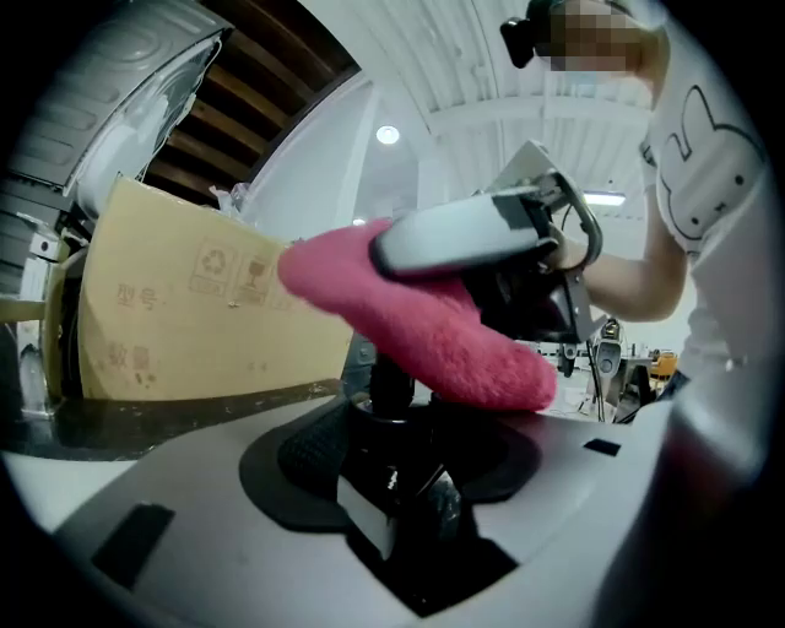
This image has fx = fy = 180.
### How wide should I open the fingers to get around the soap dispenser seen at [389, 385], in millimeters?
17mm.

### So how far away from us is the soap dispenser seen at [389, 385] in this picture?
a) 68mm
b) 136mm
a

